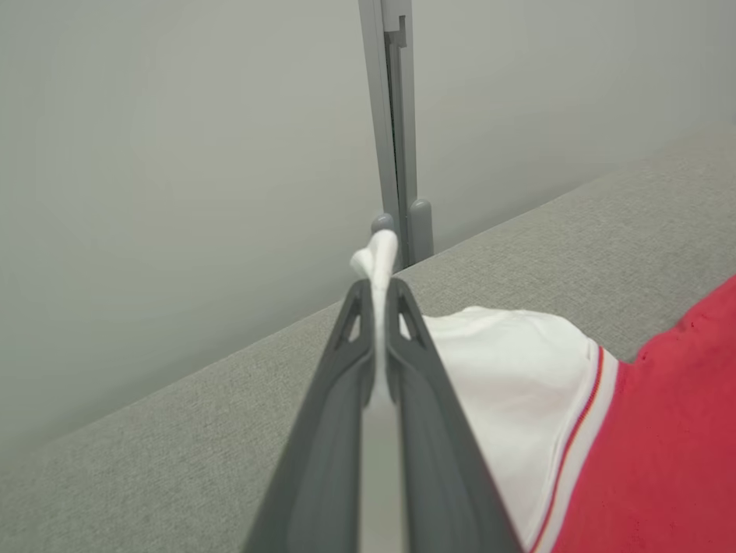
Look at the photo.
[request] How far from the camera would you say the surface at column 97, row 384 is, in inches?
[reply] roughly 22.2 inches
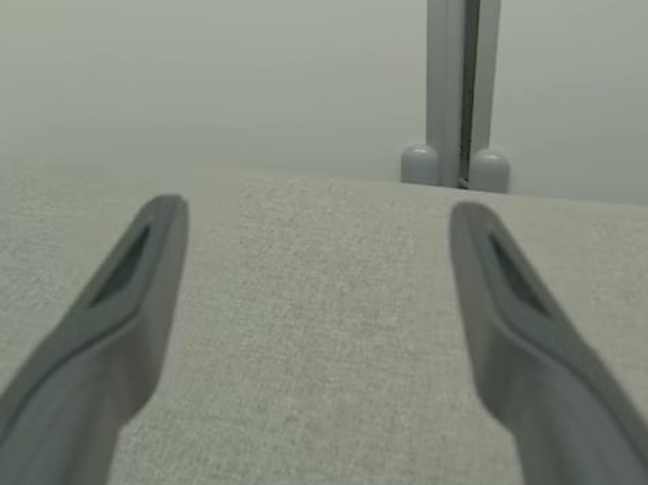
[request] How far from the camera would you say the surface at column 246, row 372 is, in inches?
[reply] roughly 10.6 inches
